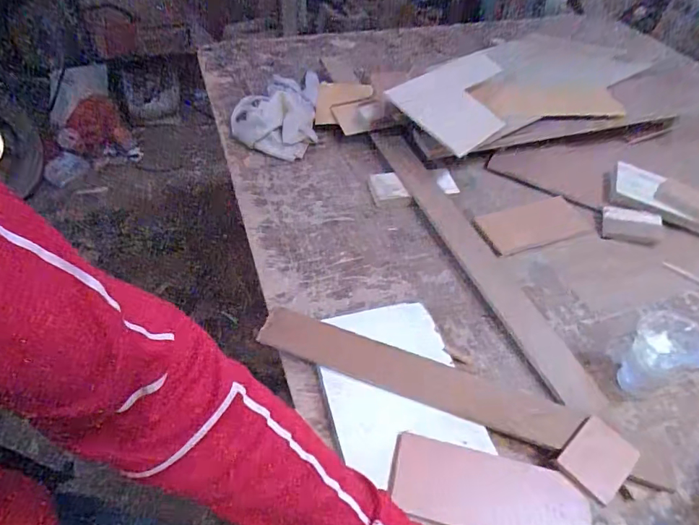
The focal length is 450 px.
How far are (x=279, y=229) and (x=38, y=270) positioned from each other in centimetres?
49.3

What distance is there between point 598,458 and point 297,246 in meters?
0.451

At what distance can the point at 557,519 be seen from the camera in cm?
42.5

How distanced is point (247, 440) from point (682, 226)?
775 mm

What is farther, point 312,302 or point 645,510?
point 312,302

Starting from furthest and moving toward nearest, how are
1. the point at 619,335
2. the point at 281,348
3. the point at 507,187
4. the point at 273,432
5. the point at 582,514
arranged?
1. the point at 507,187
2. the point at 619,335
3. the point at 281,348
4. the point at 582,514
5. the point at 273,432

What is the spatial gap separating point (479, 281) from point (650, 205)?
350 mm

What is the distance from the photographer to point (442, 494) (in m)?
0.441

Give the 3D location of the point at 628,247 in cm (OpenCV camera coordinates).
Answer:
(44.0, -2.3, 72.6)

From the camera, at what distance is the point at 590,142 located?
2.871 feet

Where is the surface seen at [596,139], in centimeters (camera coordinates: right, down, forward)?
(47.2, -23.5, 87.9)

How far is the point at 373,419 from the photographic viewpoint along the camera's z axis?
0.487 m

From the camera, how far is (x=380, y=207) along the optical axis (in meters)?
0.746

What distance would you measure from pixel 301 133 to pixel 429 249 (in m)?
0.357

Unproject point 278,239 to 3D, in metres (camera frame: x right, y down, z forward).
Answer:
(-0.110, -0.035, 0.689)

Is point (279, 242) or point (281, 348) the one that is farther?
point (279, 242)

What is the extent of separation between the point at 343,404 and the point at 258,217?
359mm

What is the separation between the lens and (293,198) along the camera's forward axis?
2.505ft

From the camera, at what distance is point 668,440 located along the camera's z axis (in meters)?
0.516

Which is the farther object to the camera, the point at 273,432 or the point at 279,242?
the point at 279,242

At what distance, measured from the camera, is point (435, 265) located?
0.671 meters

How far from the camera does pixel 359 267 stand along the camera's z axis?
66.1 cm

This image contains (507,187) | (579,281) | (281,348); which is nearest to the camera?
(281,348)
